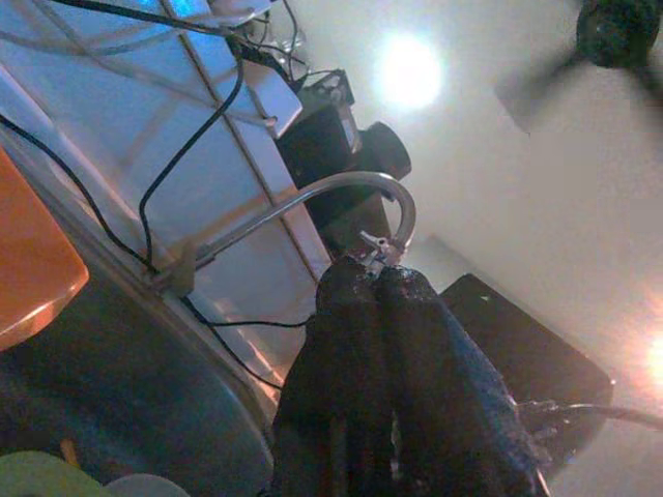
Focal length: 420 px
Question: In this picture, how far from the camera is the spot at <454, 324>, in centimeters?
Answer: 7 centimeters

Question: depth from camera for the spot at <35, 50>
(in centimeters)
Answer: 38 centimeters

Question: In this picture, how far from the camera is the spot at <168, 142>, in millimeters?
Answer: 476 millimeters

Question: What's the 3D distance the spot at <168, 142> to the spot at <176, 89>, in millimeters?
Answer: 61 millimeters

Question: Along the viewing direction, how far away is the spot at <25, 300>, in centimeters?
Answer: 16 centimeters

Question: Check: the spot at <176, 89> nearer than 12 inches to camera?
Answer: no

